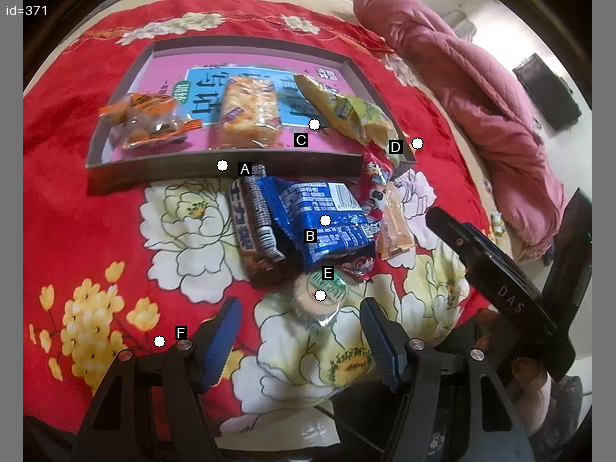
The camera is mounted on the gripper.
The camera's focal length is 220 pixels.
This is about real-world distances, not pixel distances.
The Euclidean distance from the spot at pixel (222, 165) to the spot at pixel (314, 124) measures 117 mm.
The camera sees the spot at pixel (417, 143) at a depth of 278 mm.
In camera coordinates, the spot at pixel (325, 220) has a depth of 132 mm.
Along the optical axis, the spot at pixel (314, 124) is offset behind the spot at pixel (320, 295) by 70 mm.
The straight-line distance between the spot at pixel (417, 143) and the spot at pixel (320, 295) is 287 mm.
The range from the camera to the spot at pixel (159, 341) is 102 mm.
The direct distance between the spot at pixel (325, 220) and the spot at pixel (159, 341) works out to 127 mm.
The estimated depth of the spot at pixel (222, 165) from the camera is 141 mm.
